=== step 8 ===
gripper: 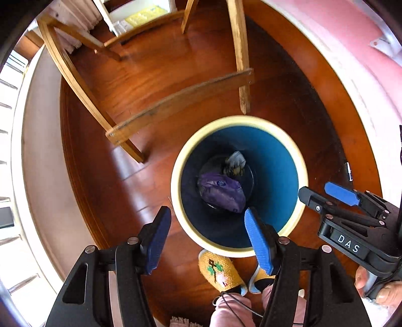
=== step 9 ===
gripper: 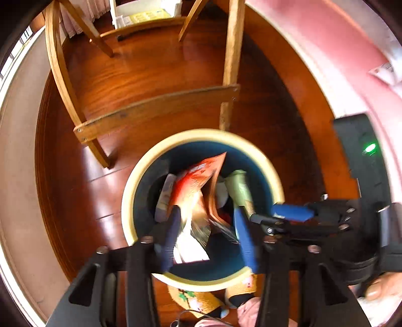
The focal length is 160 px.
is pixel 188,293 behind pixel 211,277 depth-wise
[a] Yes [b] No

a

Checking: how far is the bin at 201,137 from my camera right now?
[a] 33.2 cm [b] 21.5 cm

b

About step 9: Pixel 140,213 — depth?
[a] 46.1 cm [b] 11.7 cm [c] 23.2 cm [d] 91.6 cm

c

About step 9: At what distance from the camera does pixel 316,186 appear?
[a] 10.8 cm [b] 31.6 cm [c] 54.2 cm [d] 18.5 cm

c

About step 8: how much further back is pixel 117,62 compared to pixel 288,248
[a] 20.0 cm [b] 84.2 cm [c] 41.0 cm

c

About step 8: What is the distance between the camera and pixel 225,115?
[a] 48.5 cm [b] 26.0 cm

a

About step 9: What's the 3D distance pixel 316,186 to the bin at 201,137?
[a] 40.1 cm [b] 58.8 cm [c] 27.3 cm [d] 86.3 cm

b

